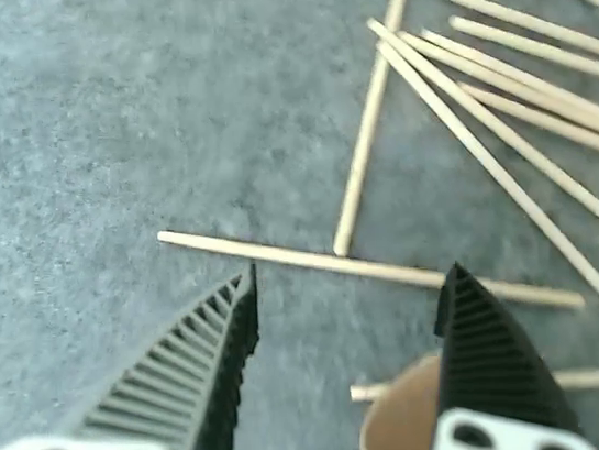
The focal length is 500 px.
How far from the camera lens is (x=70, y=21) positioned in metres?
0.257

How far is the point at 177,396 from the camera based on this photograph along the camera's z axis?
0.288 ft

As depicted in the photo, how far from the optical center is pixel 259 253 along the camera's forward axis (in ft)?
0.751

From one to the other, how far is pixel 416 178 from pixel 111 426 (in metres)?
0.178

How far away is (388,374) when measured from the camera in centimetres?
22.0

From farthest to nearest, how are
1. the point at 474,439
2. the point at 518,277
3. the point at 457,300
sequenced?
1. the point at 518,277
2. the point at 457,300
3. the point at 474,439

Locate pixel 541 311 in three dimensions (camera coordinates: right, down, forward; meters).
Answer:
(0.106, 0.038, 0.216)

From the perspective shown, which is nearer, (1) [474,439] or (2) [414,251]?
(1) [474,439]

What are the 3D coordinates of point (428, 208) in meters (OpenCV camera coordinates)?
(0.059, -0.008, 0.226)

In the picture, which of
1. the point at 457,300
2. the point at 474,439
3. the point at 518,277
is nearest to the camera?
the point at 474,439

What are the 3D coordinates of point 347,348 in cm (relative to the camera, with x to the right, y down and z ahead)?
(2.2, 5.5, 22.2)

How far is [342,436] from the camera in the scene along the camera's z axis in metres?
0.218

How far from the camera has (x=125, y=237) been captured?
0.238m

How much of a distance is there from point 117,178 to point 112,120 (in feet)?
0.097

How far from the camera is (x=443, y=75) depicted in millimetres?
229

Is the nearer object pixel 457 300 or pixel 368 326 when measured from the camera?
pixel 457 300

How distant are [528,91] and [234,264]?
15.6 centimetres

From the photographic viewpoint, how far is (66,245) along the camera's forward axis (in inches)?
9.45

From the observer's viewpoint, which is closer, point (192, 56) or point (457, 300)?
point (457, 300)

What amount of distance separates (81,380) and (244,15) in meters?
0.190

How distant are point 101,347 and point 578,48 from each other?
260 mm

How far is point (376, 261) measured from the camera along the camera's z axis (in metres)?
0.225

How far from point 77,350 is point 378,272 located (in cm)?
14.2
